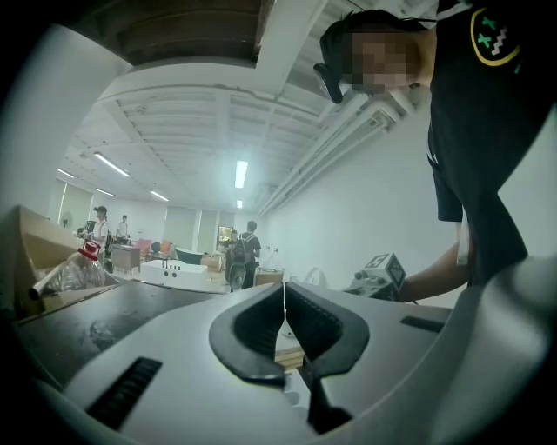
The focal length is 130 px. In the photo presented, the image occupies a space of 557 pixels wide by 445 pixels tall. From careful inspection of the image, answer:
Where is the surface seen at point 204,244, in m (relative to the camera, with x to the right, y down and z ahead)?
(-2.818, 0.895, 4.428)

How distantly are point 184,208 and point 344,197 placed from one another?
5.225 m

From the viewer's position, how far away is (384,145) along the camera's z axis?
106.3 centimetres

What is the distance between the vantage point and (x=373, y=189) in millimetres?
1234

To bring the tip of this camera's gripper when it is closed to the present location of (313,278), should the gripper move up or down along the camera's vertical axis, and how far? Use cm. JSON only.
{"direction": "down", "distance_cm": 92.2}

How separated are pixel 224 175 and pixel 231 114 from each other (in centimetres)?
176.6

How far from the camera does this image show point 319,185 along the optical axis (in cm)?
222.6

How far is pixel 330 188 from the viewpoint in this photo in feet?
6.431

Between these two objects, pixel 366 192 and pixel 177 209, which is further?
pixel 177 209

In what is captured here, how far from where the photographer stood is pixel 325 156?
1731 millimetres

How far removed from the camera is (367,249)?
1.256m

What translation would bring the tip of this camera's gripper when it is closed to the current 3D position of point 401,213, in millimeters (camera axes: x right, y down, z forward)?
(1077, -119, 826)

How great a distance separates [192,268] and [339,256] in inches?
116.25

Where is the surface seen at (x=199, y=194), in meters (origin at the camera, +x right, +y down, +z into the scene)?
(-2.833, -0.923, 4.107)

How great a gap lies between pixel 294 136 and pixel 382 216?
1563 mm

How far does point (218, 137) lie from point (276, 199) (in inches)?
84.02

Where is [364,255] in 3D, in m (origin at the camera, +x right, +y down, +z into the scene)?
(0.919, 0.392, 1.284)

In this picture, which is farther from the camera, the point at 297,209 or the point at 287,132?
the point at 297,209

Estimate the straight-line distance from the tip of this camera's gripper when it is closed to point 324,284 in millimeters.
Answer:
2077

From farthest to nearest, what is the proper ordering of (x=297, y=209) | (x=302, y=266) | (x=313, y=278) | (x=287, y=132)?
1. (x=297, y=209)
2. (x=302, y=266)
3. (x=313, y=278)
4. (x=287, y=132)

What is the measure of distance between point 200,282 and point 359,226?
3.040m

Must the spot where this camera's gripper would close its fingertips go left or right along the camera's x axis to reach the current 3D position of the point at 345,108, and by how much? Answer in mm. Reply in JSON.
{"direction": "right", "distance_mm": 598}

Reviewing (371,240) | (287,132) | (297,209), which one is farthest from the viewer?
(297,209)

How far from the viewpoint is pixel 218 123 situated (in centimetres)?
128.4

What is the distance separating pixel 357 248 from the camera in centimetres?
139.2

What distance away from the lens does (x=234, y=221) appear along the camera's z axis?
472.4 cm
